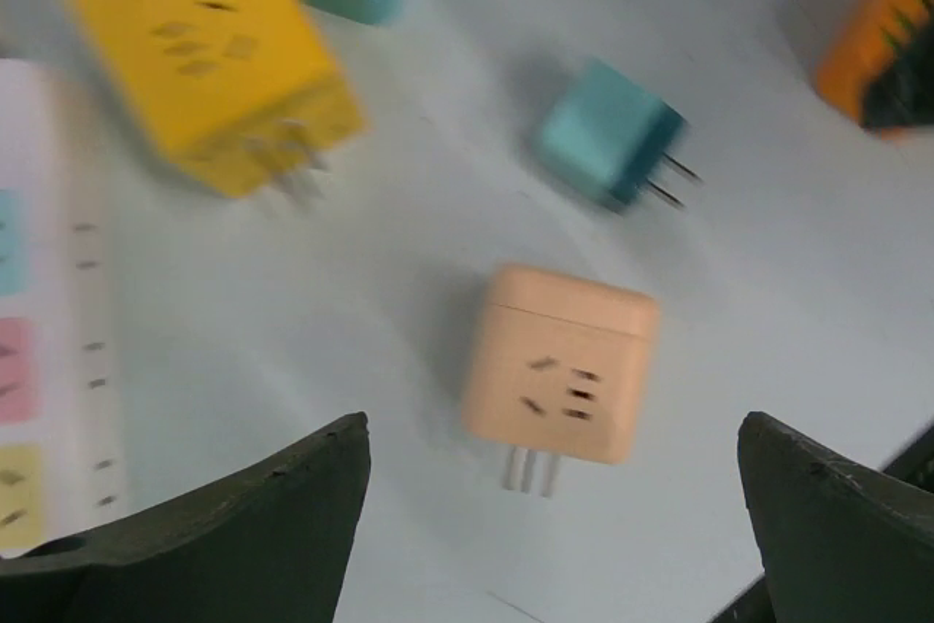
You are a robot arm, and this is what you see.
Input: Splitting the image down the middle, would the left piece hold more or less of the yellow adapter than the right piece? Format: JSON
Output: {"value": "more"}
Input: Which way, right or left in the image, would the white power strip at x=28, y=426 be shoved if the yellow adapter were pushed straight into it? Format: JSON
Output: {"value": "left"}
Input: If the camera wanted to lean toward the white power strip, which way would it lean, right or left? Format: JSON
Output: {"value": "left"}
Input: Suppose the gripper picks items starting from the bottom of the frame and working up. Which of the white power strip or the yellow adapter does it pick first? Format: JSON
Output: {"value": "the white power strip"}
